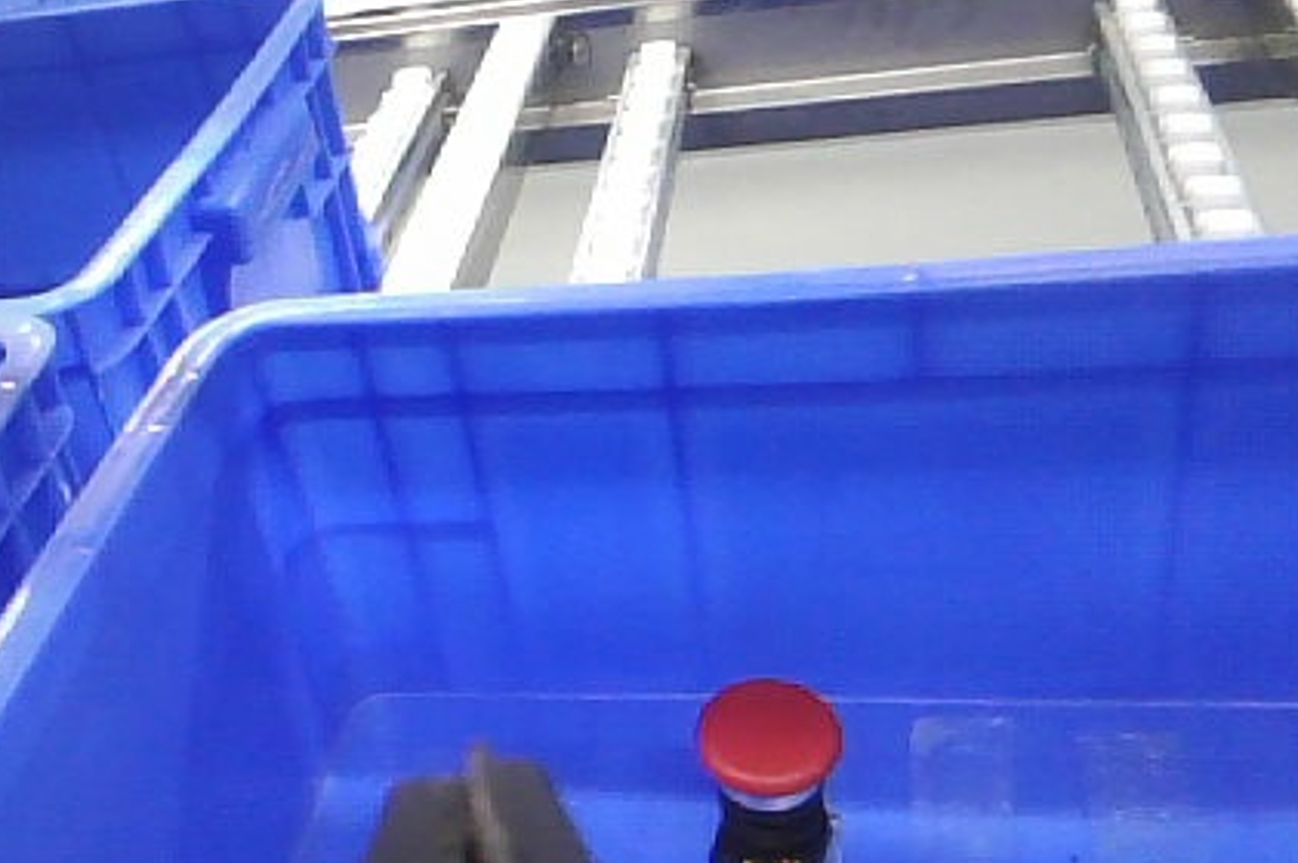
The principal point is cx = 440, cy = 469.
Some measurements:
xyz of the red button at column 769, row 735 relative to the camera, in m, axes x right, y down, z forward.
(0.089, 0.072, 0.411)

